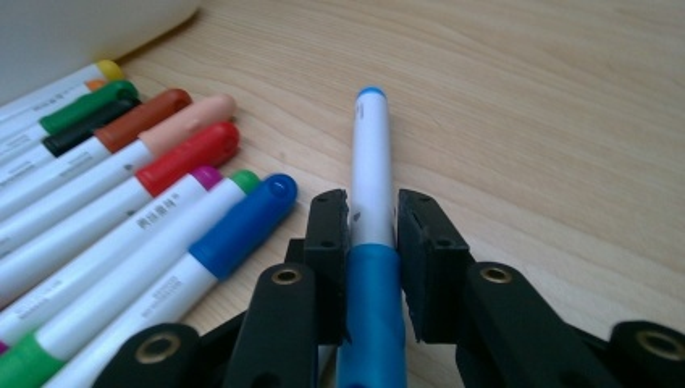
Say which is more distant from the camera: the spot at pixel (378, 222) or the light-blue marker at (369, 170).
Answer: the light-blue marker at (369, 170)
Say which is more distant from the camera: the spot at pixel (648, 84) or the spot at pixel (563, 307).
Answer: the spot at pixel (648, 84)
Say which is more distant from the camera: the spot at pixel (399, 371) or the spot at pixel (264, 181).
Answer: the spot at pixel (264, 181)
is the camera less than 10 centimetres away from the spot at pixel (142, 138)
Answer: no
